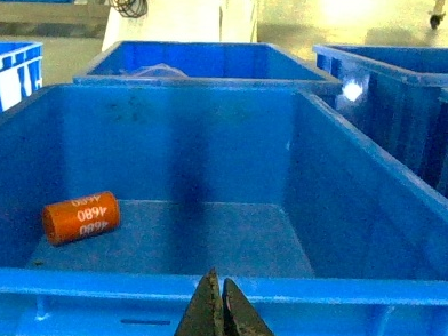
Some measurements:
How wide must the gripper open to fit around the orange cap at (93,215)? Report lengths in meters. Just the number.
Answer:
0.04
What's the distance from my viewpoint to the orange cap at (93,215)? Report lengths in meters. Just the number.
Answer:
0.52
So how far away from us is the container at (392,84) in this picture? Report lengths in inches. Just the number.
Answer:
26
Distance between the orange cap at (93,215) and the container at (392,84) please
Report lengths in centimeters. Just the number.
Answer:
48
